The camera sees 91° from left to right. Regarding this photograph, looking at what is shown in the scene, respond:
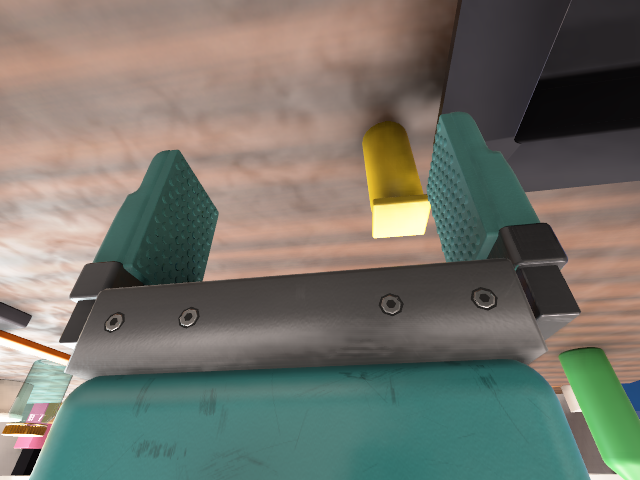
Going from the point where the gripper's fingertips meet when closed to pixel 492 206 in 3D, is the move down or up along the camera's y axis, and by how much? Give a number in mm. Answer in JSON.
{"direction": "down", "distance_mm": 20}

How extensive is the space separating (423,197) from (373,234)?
0.034 metres

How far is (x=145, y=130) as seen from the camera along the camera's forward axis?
0.190 metres

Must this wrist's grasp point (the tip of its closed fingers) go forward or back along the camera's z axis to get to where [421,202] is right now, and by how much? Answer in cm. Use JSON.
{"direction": "forward", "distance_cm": 2.0}

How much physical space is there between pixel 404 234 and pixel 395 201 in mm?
26

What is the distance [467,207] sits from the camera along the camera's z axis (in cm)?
8.9

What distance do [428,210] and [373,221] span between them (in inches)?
1.06

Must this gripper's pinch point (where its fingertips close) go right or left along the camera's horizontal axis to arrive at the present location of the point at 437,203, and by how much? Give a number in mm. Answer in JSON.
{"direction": "right", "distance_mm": 48}

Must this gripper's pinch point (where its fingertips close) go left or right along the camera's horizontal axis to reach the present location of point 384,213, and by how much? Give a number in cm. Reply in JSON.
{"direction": "right", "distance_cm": 3.5}

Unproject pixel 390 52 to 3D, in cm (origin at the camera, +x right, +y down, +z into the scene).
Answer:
(3.5, -9.2, 15.5)

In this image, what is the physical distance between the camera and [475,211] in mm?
83

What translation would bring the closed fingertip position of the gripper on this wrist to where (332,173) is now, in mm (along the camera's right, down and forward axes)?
(12, -18, 90)

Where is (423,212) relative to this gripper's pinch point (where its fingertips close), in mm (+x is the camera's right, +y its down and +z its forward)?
(54, 15, 25)

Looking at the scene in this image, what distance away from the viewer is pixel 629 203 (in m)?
0.245

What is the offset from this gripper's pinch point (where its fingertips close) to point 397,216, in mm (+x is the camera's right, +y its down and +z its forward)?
(42, 17, 28)

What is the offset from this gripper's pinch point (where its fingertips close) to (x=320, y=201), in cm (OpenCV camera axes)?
(0.4, -0.1, 11.3)

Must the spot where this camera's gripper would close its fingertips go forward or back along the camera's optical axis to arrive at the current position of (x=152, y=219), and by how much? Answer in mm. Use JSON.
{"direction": "back", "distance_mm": 29}

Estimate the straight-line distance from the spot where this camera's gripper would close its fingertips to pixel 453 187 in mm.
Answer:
56

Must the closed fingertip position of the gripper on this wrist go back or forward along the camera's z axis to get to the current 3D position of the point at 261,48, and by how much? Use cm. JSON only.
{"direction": "forward", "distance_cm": 2.5}

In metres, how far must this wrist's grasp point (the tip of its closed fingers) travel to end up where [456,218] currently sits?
0.059
